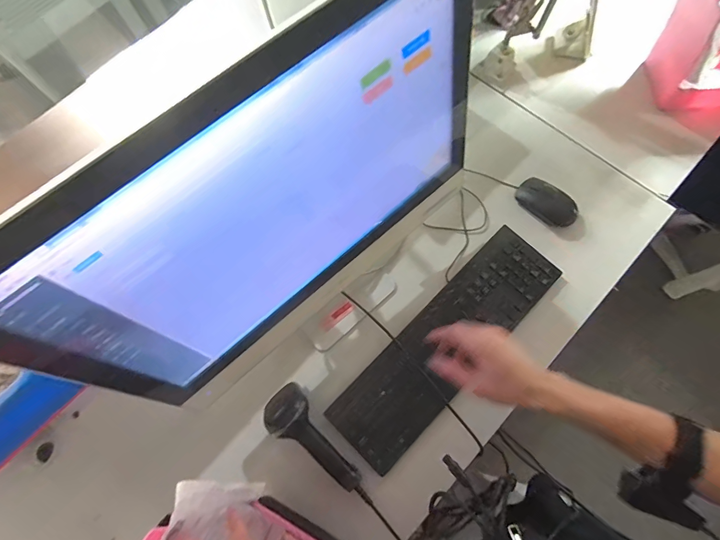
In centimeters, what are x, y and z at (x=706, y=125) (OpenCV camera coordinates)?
(69.5, -29.0, 76.9)

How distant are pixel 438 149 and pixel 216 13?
5.018 ft

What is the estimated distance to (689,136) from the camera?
2.443 ft

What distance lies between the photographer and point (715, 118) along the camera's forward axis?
29.76 inches

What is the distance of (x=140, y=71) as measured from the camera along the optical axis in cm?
165.8

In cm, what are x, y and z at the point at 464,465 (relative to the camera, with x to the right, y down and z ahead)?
(15.5, 29.0, 57.1)

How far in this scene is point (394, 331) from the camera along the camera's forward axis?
62.3 centimetres

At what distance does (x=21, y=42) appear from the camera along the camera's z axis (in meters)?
1.636

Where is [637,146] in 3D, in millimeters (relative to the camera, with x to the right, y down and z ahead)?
(534, -238, 738)

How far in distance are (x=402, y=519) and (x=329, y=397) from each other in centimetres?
19.9

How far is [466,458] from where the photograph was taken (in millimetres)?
572

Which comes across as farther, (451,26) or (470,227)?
(470,227)

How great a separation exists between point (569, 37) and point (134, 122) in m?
1.731

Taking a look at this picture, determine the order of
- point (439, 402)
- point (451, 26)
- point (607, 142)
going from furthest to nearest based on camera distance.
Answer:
point (607, 142), point (439, 402), point (451, 26)

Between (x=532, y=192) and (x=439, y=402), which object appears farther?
(x=532, y=192)

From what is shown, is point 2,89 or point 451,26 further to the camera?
point 2,89

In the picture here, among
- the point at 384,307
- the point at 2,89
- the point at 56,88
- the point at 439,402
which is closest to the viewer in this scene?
the point at 439,402

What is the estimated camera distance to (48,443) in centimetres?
60.8

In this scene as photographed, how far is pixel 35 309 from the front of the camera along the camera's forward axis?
295 mm

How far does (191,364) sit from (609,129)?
0.845 metres

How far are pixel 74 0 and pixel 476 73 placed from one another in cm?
188.0

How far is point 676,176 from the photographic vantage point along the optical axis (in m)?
0.719

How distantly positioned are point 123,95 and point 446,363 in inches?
73.41
